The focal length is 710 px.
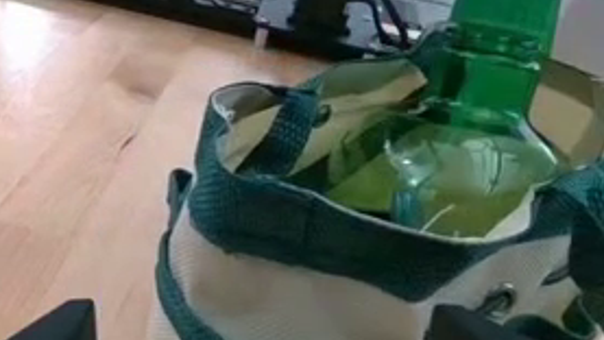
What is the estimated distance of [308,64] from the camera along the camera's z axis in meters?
0.694

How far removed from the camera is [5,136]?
16.81 inches

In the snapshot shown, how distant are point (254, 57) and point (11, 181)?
33.6 centimetres

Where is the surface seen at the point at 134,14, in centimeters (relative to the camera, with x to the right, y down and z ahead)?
(-17.0, -15.7, 70.9)

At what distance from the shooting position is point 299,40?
704 mm

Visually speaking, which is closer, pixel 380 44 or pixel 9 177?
pixel 9 177

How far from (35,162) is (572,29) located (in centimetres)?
37.7

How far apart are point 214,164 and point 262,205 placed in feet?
0.053

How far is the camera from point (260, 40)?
702 mm

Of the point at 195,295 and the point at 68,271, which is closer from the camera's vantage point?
the point at 195,295

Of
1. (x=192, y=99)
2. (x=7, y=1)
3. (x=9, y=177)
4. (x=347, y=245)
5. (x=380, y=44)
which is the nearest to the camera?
(x=347, y=245)

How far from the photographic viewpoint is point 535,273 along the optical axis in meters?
0.169

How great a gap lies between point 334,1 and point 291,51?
65 millimetres

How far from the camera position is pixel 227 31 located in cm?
72.2

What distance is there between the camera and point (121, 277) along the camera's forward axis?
0.332m

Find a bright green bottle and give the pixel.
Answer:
[467,131]

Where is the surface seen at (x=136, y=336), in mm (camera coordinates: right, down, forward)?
(-72, 72, 299)

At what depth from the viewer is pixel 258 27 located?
0.702m
